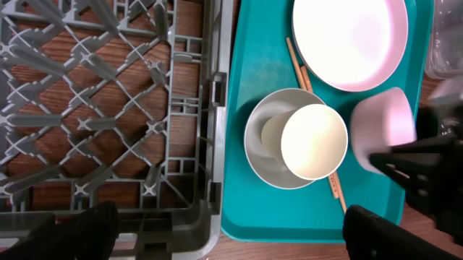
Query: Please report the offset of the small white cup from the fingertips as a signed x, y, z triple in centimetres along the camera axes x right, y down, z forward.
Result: (7.4, -2.7, 14.1)
